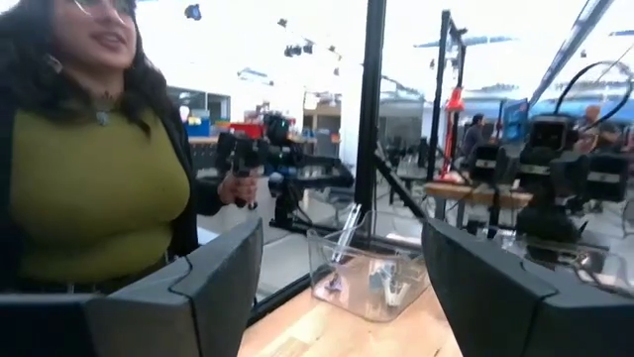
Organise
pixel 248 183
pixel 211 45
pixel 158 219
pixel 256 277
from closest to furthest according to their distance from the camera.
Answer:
pixel 256 277
pixel 158 219
pixel 248 183
pixel 211 45

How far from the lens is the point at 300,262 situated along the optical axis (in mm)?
675

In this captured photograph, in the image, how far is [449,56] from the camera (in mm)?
2031

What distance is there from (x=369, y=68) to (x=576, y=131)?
40.5 centimetres

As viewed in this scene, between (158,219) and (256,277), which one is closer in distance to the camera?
(256,277)

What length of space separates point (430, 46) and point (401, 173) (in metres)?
2.914

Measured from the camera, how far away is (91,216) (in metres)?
0.575

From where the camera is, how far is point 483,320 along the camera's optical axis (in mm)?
75

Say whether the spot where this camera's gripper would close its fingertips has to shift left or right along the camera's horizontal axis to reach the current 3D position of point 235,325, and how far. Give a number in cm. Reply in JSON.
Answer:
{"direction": "left", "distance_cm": 3.1}

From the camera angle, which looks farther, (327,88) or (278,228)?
(327,88)

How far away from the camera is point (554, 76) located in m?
4.060

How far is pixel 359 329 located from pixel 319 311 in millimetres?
70

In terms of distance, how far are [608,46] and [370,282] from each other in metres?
4.873

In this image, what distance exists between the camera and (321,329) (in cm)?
44.4

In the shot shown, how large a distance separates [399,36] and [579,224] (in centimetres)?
420.7

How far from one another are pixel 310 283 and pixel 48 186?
0.467m

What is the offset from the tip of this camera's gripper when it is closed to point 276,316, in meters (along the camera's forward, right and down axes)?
(0.361, -0.067, 0.186)

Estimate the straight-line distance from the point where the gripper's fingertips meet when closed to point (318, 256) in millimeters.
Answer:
418

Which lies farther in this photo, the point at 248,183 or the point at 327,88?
the point at 327,88

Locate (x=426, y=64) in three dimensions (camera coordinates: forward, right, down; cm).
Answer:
(435.0, 151.1, -152.8)

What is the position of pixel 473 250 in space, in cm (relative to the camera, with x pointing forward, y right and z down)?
(8.0, 3.9, 1.8)

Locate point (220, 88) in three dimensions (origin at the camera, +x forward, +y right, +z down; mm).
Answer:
(4373, -1294, -1209)

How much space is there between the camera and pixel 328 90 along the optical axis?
497.1 centimetres

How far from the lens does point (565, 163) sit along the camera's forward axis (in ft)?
1.421

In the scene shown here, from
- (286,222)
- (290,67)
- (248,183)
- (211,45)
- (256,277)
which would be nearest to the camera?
(256,277)

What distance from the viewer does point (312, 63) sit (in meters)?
4.832

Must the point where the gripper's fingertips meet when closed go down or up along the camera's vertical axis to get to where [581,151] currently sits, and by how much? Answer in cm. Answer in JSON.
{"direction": "up", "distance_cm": 5.6}
